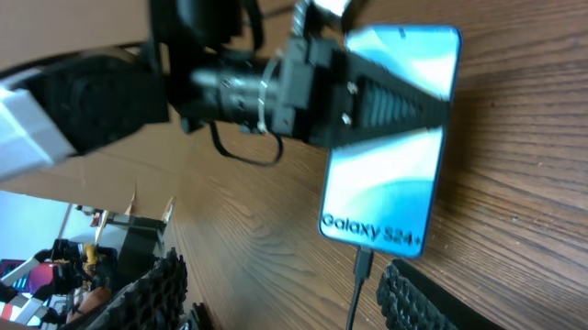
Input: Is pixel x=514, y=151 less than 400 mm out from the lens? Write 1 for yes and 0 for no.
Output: 1
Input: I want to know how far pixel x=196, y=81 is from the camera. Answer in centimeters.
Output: 22 cm
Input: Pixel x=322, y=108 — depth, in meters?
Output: 0.19 m
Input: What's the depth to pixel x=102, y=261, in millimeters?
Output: 3257 mm
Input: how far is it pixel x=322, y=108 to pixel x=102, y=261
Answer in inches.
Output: 153 in
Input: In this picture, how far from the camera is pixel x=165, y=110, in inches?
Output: 8 in
